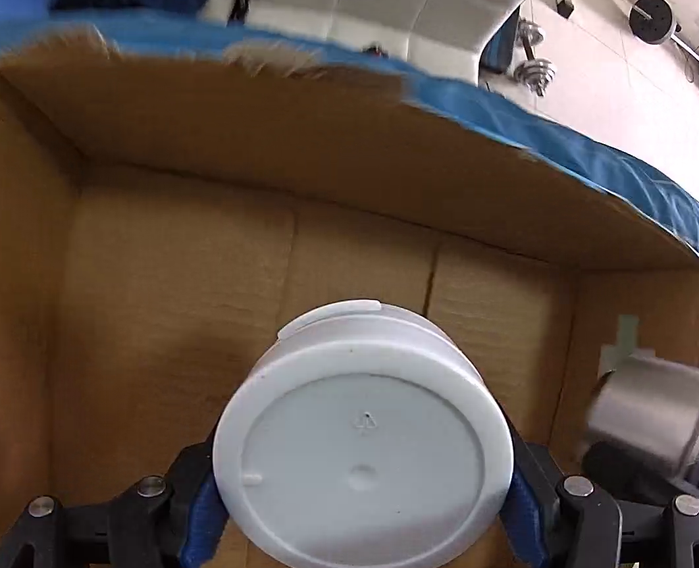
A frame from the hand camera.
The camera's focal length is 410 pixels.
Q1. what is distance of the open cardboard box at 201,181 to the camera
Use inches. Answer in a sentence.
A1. The camera sees the open cardboard box at 201,181 at a depth of 7.2 in.

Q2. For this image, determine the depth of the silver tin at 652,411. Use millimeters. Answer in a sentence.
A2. The camera is separated from the silver tin at 652,411 by 114 mm.

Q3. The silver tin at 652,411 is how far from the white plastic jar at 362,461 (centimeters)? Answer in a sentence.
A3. The silver tin at 652,411 lies at a distance from the white plastic jar at 362,461 of about 11.4 cm.

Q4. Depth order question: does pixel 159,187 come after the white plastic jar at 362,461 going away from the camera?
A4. yep

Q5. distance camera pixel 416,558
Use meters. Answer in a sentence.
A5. The range from the camera to pixel 416,558 is 0.087 m.

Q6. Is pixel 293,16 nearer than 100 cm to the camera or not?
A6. yep

